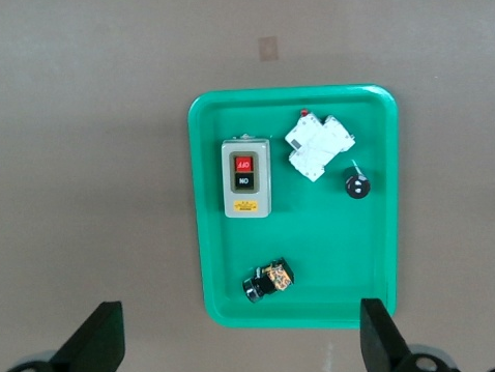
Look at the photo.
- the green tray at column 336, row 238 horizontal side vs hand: Right
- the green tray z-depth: 0.560 m
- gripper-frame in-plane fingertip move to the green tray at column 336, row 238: Right by 0.103 m, then down by 0.088 m
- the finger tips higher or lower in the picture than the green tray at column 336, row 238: Lower
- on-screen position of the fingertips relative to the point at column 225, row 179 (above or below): Below
